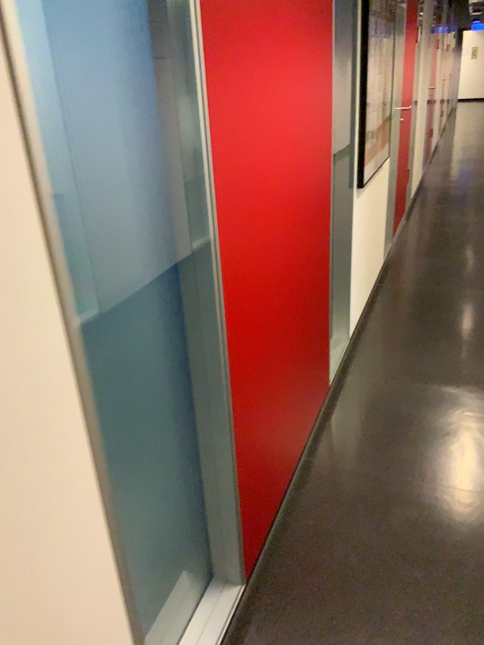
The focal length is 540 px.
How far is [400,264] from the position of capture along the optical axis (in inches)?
161

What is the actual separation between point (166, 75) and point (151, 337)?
50cm

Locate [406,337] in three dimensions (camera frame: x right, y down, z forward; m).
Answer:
(0.90, 0.12, 2.95)

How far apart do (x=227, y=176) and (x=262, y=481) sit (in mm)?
956

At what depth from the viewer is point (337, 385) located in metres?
2.54

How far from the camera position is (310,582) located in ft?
5.13

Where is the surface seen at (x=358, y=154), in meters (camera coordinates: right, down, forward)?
(0.55, -0.76, 2.54)

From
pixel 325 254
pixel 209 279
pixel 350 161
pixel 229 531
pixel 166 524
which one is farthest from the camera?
pixel 350 161

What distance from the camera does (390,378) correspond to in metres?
2.58

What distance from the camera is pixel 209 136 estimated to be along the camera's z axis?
1025 mm

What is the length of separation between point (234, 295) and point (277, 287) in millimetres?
351

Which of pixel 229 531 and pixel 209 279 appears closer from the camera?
pixel 209 279

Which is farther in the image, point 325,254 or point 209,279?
point 325,254

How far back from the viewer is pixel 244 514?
1.46 m

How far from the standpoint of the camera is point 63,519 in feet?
2.32

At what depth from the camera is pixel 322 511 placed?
1.82 meters

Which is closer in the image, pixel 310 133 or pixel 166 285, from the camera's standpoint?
pixel 166 285

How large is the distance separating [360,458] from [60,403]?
1.60m

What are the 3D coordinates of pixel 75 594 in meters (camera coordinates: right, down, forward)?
(-0.23, 0.39, 0.75)

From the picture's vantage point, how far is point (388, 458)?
2.05 m

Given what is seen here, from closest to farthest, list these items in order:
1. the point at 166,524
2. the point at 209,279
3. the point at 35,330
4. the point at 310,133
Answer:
the point at 35,330
the point at 209,279
the point at 166,524
the point at 310,133

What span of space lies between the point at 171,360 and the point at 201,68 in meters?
0.60

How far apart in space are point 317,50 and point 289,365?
0.99 meters
